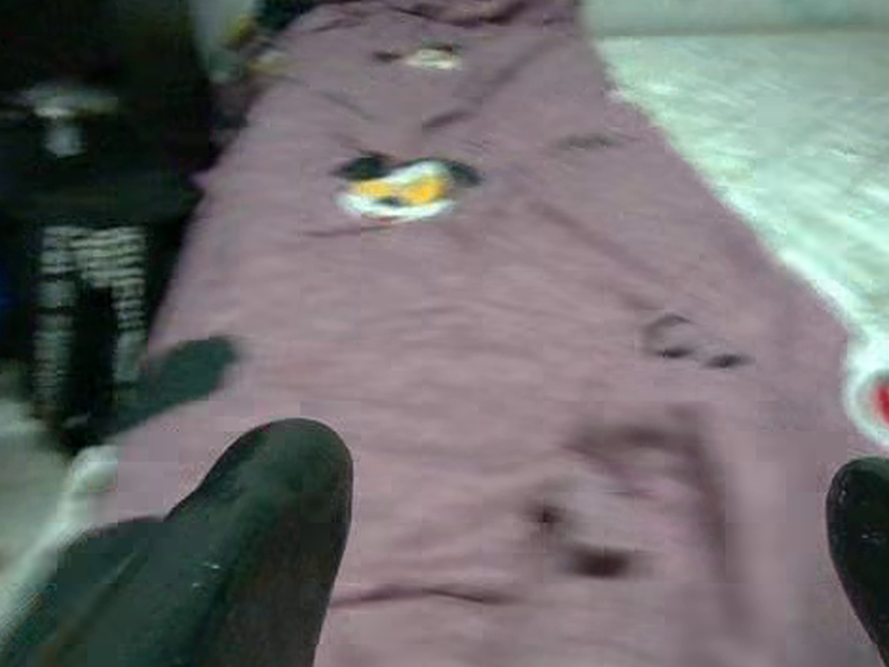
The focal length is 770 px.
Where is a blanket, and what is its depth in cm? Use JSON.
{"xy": [508, 413], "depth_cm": 38.2}
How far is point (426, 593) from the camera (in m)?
0.272
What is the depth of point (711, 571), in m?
0.227
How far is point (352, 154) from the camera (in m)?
0.723
